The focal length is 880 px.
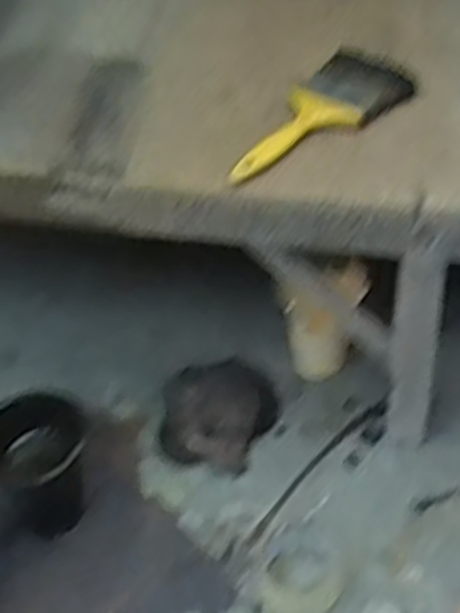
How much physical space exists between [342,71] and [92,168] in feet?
0.948

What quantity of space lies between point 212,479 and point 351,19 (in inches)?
23.61

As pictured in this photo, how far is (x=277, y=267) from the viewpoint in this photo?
2.956 ft

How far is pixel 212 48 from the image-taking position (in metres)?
1.011

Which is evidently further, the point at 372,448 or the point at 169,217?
the point at 372,448

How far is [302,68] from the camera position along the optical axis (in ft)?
3.343

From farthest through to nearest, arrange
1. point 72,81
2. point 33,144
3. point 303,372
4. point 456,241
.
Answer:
point 303,372 > point 72,81 > point 33,144 > point 456,241

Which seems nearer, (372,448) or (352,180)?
(352,180)

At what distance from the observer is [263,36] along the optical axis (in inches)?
40.55

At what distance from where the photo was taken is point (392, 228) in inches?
33.15

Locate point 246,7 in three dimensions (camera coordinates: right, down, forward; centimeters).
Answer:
(2.0, -37.3, 107.0)

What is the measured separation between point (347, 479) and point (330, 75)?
1.487 ft

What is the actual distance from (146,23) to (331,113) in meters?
0.363

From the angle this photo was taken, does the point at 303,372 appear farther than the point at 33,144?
Yes

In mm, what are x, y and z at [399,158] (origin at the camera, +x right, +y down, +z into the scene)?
(166, -144, 848)

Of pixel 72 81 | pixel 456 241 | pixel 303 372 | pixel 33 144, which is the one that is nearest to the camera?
pixel 456 241

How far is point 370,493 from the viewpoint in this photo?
1.004m

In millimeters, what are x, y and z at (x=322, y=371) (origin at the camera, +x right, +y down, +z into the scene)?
(117, 81, 1126)

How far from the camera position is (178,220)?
2.832ft

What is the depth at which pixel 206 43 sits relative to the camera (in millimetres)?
1026

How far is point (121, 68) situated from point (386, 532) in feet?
1.976

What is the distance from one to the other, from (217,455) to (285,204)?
341mm

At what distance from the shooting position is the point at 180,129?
91.4 centimetres
